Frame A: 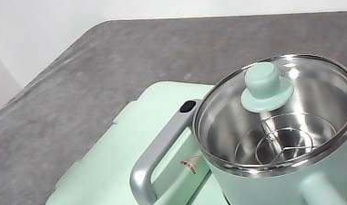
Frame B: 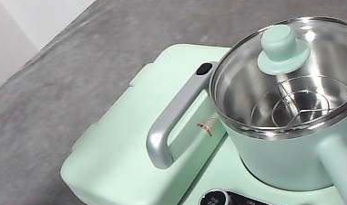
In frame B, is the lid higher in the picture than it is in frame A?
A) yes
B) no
A) yes
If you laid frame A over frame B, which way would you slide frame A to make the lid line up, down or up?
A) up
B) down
A) up
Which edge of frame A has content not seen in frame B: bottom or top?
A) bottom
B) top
B) top
